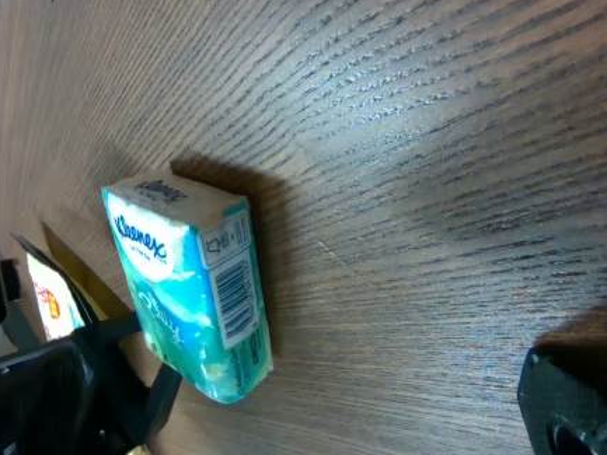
Q1. Report the depth value at the wipes packet.
A1. 12.3 cm

Q2. Looking at this picture, how long is the wipes packet?
A2. 7.9 cm

